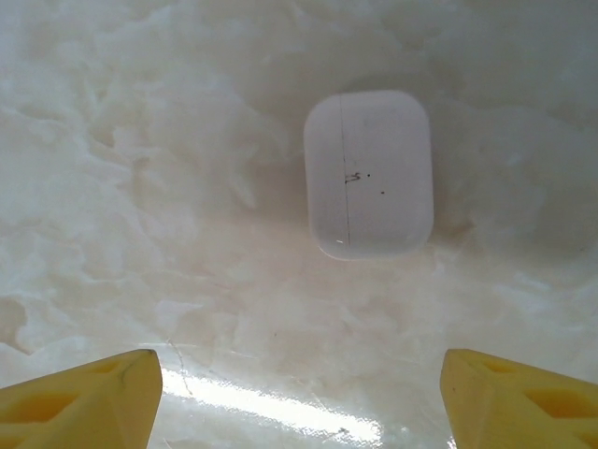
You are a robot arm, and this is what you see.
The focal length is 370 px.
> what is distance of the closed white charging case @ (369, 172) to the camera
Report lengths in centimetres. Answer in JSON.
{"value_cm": 12.4}
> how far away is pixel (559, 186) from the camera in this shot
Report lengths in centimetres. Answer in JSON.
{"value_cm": 13.3}
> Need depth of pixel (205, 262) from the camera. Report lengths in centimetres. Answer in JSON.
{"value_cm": 15.9}
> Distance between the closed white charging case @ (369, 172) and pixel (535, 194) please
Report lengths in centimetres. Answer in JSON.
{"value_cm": 6.5}
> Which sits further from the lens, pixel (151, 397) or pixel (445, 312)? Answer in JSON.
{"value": "pixel (445, 312)"}
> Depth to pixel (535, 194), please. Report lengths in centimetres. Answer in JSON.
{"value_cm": 13.5}
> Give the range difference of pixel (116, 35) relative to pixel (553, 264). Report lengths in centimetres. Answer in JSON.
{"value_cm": 2.2}
